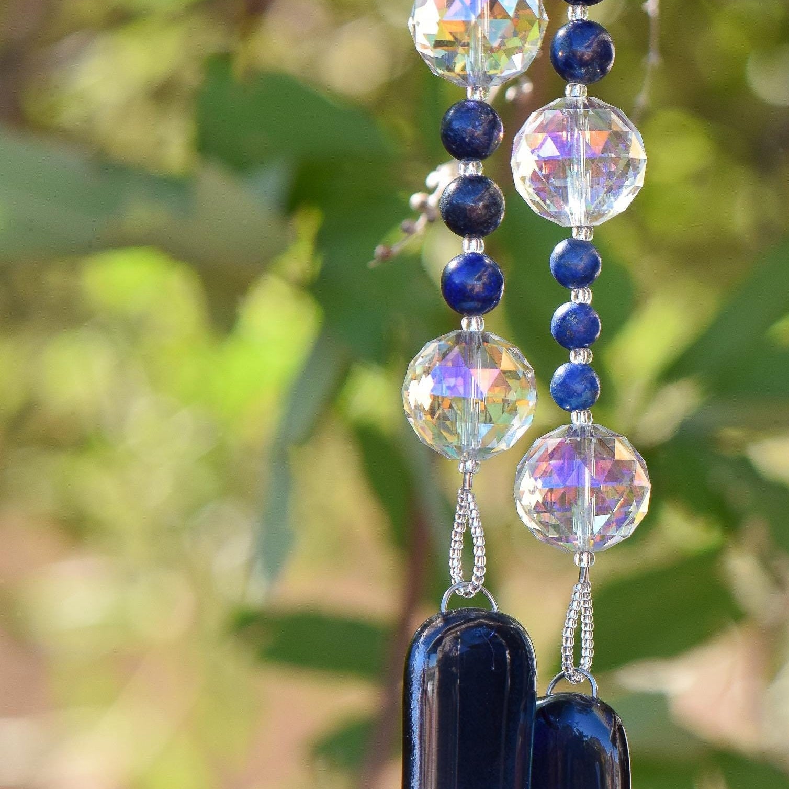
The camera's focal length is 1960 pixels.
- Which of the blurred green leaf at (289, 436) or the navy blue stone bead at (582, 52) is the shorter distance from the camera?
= navy blue stone bead
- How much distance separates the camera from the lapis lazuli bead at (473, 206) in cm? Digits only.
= 29.8
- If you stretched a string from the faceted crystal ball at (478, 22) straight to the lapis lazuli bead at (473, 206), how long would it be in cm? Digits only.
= 2.8
